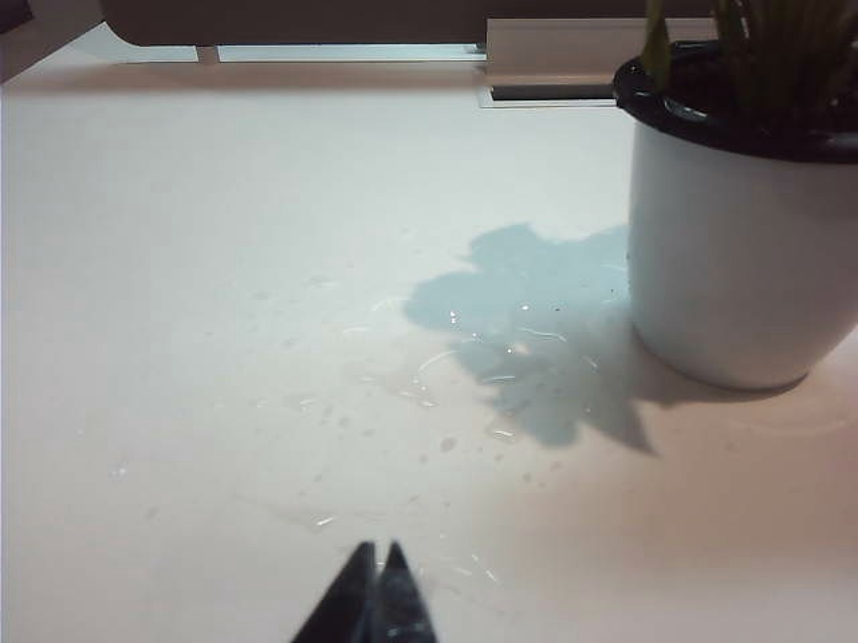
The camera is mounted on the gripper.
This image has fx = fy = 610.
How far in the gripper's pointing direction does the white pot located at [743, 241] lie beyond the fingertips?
151 mm forward.
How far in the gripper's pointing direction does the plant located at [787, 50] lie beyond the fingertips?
176 mm forward.
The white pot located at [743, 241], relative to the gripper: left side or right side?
Looks like right.
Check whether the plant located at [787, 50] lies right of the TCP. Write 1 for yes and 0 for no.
1
